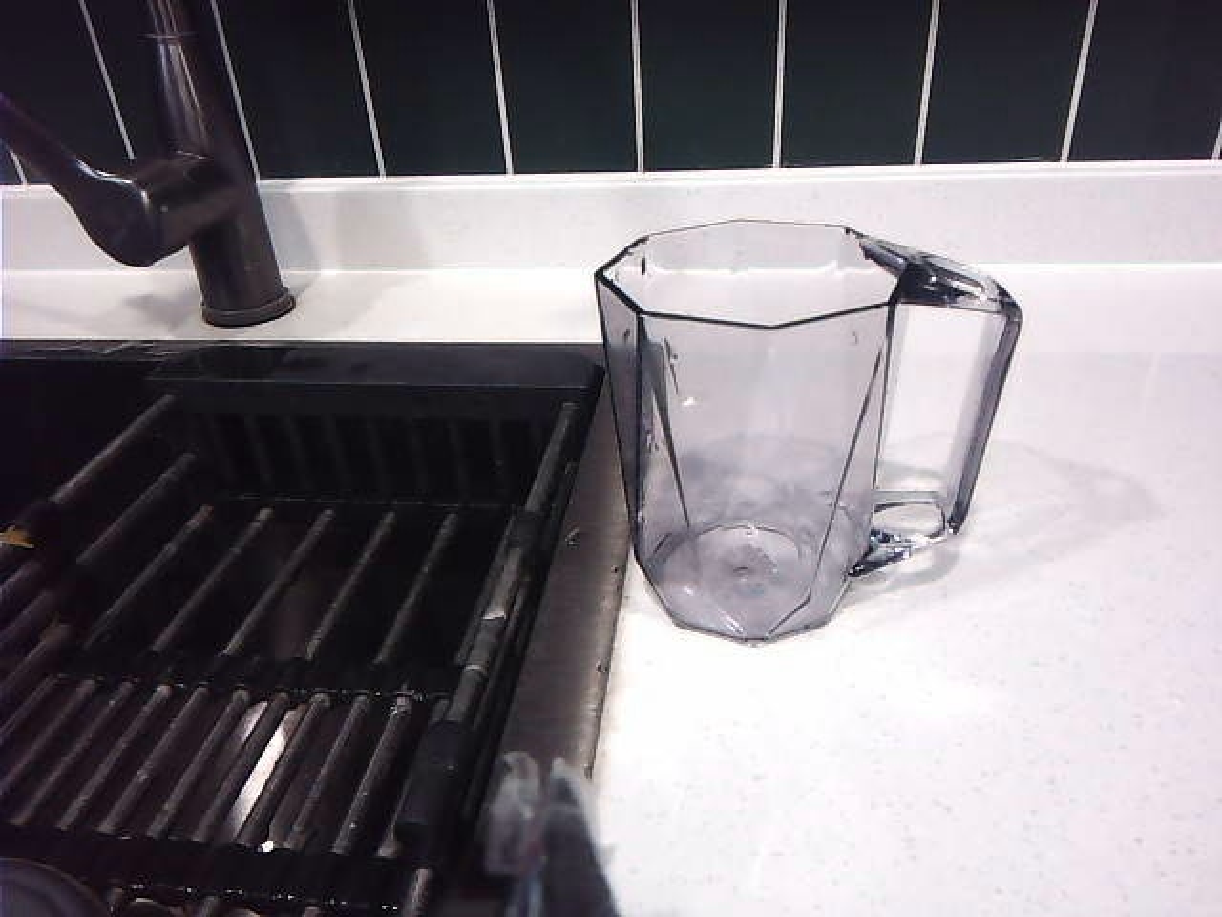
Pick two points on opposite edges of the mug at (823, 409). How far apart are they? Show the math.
True size ≈ 10.3 cm
Endpoints: (797, 224), (848, 582)
Apparent size = sqrt((848 - 797)^2 + (582 - 224)^2) = 362 px
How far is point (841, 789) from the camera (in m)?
0.209
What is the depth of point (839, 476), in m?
0.223
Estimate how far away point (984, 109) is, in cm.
46.8
